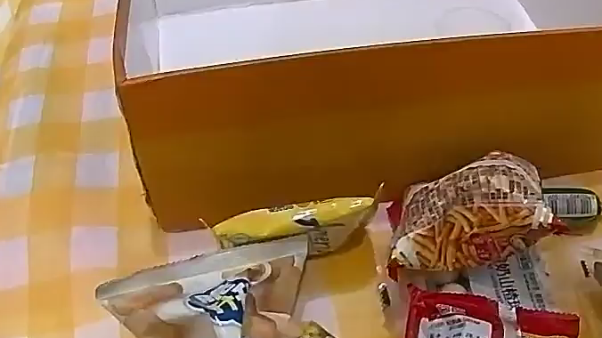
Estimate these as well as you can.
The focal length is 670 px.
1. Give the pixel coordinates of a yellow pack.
(305, 222)
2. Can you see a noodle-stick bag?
Yes.
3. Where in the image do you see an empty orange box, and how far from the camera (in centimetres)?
(394, 111), 32.4 cm
